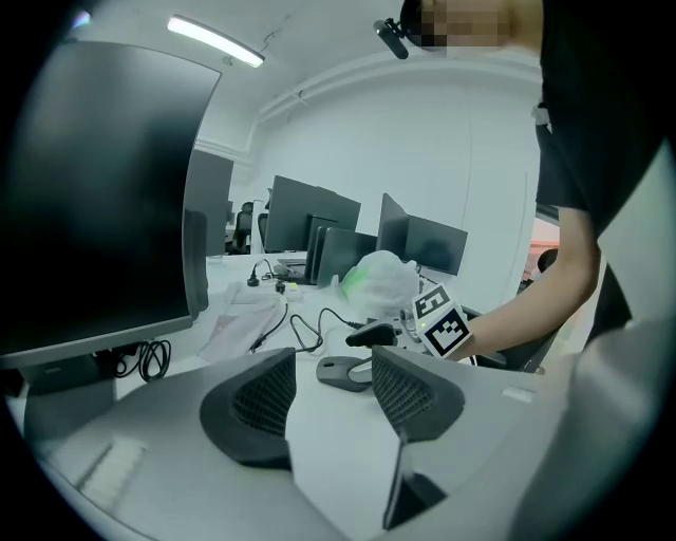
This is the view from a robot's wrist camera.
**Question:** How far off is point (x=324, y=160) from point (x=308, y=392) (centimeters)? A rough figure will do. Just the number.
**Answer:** 227

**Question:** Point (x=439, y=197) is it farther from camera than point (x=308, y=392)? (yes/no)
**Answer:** yes

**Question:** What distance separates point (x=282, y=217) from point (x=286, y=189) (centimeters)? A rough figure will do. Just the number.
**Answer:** 12

